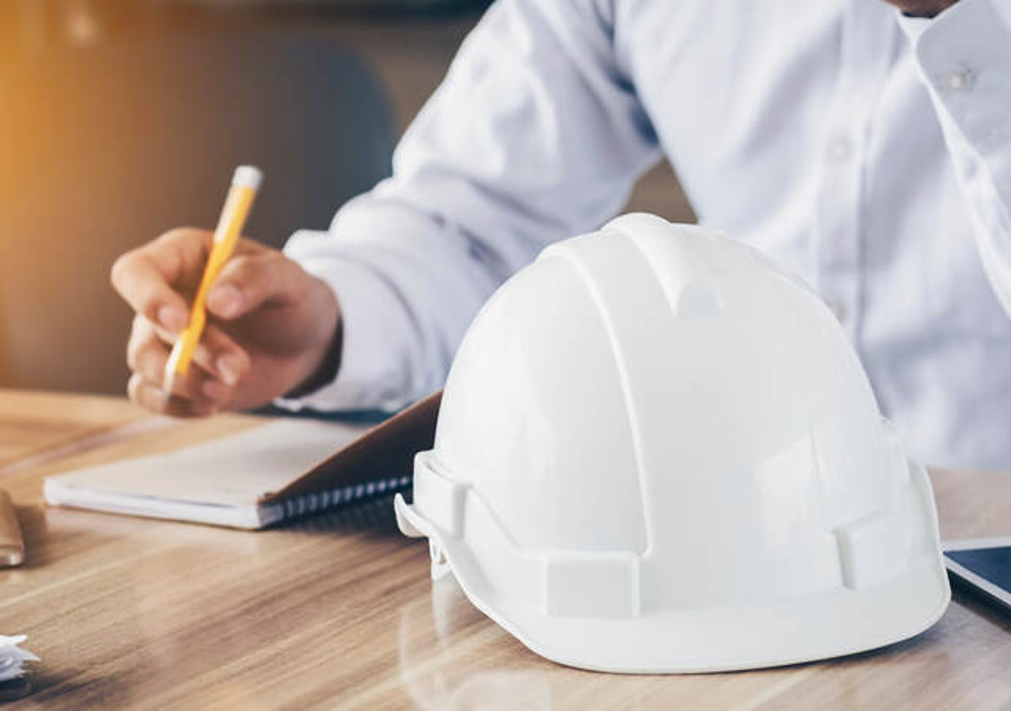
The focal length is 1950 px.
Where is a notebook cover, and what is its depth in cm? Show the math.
Location: (372, 454)
Endpoints: (259, 503), (438, 414)
Apparent size = sqrt((438 - 259)**2 + (503 - 414)**2) = 200 px
Real size ~ 10.4 cm
Depth = focal length * real size / apparent size = 1950 * 10.4 / 200 = 101.4 cm
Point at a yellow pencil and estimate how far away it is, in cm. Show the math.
Location: (215, 266)
Endpoints: (169, 391), (251, 166)
Apparent size = sqrt((251 - 169)**2 + (391 - 166)**2) = 239 px
Real size ~ 14.6 cm
Depth = focal length * real size / apparent size = 1950 * 14.6 / 239 = 119.1 cm
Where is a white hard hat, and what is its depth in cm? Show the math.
Location: (672, 466)
Endpoints: (454, 367), (947, 585)
Apparent size = sqrt((947 - 454)**2 + (585 - 367)**2) = 539 px
Real size ~ 23.7 cm
Depth = focal length * real size / apparent size = 1950 * 23.7 / 539 = 85.7 cm
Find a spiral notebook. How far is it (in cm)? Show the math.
Location: (256, 473)
Endpoints: (48, 501), (430, 444)
Apparent size = sqrt((430 - 48)**2 + (501 - 444)**2) = 386 px
Real size ~ 21.4 cm
Depth = focal length * real size / apparent size = 1950 * 21.4 / 386 = 108.1 cm
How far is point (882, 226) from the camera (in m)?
1.414
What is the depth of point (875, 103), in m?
1.396
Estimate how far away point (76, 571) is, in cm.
98.5
